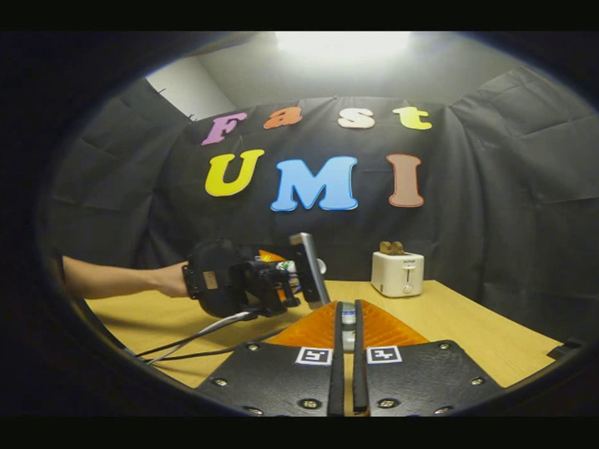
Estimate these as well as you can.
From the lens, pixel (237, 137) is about 941 mm away.
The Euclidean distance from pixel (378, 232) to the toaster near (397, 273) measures 270 mm.
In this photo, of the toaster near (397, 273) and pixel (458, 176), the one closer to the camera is the toaster near (397, 273).
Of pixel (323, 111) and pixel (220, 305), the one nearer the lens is pixel (220, 305).
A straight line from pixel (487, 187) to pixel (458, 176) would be 177 mm long.
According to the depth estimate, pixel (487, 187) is 537 mm from the camera.
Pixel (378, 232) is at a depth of 734 mm.
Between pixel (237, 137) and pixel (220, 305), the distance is 1046 mm.
